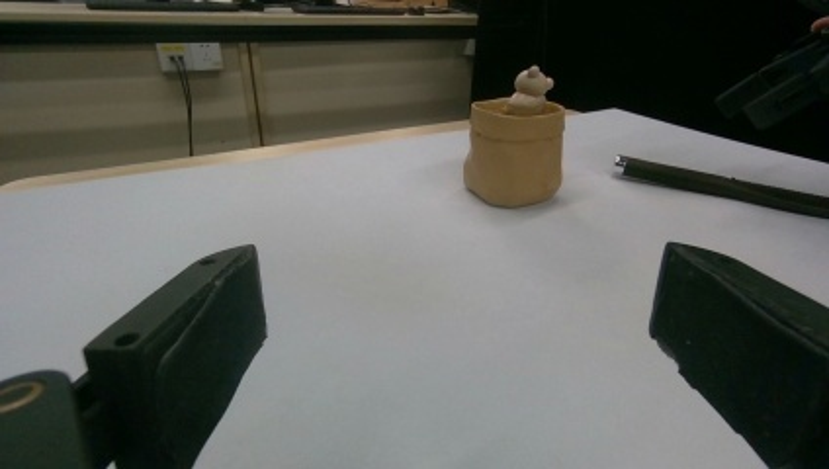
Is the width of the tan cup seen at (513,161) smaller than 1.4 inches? No.
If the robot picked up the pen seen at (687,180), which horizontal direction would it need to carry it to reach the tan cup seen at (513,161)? Left.
